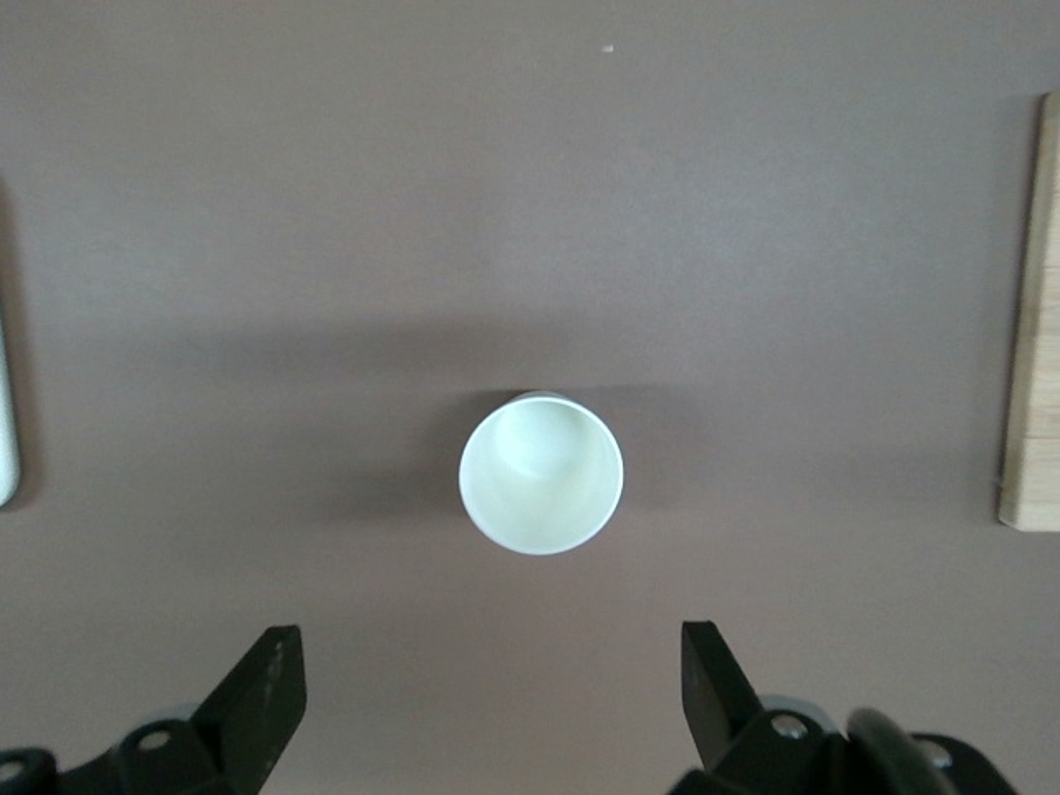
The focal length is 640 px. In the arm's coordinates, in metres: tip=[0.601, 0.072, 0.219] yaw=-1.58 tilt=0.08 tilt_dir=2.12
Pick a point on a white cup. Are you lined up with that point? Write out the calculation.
White cup: pixel (542, 459)
Spot straight below the gripper: (537, 444)
Error right in the image ≈ 0.003 m
Error up in the image ≈ -0.009 m
Image right, in the arm's axes = (cos(yaw), sin(yaw)) = (cos(-1.58), sin(-1.58)) = (-0.009, -1.000)
Image up, in the arm's axes = (-sin(yaw), cos(yaw)) = (1.000, -0.009)
Move = error right * image right + error up * image up = 0.003 * (-0.009, -1.000) + (-0.009) * (1.000, -0.009) = (-0.009, -0.003) m
Goal = tip + move = (0.601, 0.072) + (-0.009, -0.003) = (0.592, 0.069) m
Distance to move = sqrt((-0.009)^2 + (-0.003)^2) = 0.009 m
Lined up (within 0.02 m)? 0.009 < 0.02, so yes
